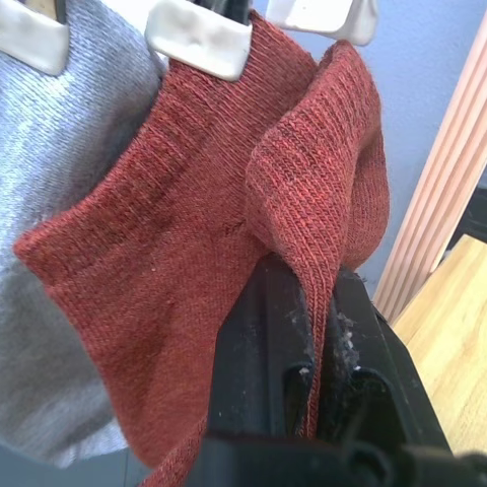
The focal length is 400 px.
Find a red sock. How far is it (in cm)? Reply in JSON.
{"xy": [265, 162], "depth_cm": 7.3}
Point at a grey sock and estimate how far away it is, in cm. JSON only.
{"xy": [30, 139], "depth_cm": 8.6}
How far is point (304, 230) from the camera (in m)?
0.070
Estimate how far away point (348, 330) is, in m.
0.065
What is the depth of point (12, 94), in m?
0.084
